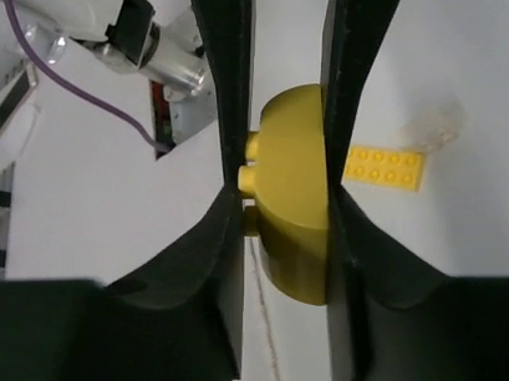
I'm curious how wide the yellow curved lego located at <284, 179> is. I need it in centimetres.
approx. 1.9 cm
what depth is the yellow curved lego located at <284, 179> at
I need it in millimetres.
approx. 129 mm
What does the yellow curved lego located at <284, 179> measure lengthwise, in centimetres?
approx. 6.0 cm
